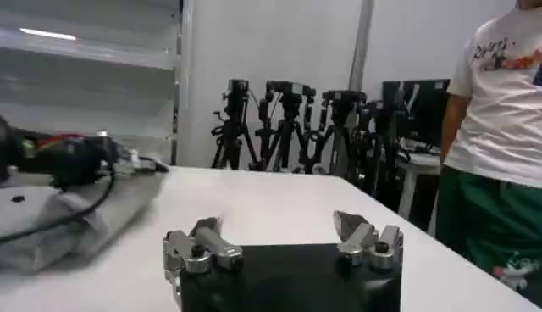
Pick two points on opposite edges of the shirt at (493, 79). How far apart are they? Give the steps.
Real span ≈ 48.5 cm
Opposite edges: (493, 20), (493, 178)
Span in the image = 178 - 20 = 158 px
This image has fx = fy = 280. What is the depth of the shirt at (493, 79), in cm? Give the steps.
Depth = focal length * real span / span in the image = 280 * 48.5 / 158 = 85.9 cm
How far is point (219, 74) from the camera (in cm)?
161.5
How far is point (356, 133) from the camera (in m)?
1.40
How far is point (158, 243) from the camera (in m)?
0.35
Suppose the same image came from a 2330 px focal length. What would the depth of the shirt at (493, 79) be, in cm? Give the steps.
Depth = focal length * real span / span in the image = 2330 * 48.5 / 158 = 715.2 cm
